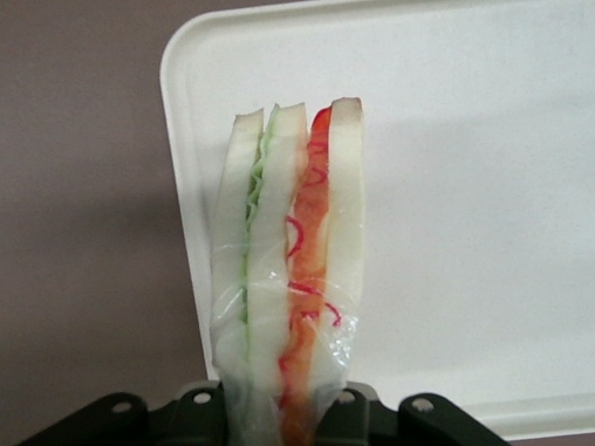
What is the Euclidean distance between pixel (x=15, y=129) and pixel (x=367, y=253)?
(a) 22 cm (b) 12 cm

(a) 22 cm

What is the Euclidean distance between pixel (x=399, y=366) and pixel (x=2, y=318)?
(a) 13 cm (b) 25 cm

(b) 25 cm

What is the Euclidean distance between pixel (x=5, y=226) and pixel (x=538, y=268)?
(a) 60 cm (b) 113 cm (c) 32 cm (d) 211 cm

(c) 32 cm

distance from camera to pixel (x=15, y=129)?
(a) 27 cm (b) 66 cm (c) 42 cm (d) 103 cm

(a) 27 cm

What's the depth of pixel (x=2, y=318) in this frame?
(a) 29 cm (b) 13 cm

(a) 29 cm

I want the one farther from the camera, pixel (x=538, y=268) or pixel (x=134, y=406).
(a) pixel (x=134, y=406) (b) pixel (x=538, y=268)

(b) pixel (x=538, y=268)

At what distance from the camera does pixel (x=5, y=226) appear?
(a) 6 cm (b) 17 cm (c) 28 cm (d) 10 cm

(c) 28 cm

How far into the scene is pixel (x=399, y=366), counting from the camera?
(a) 47 cm (b) 28 cm

(b) 28 cm

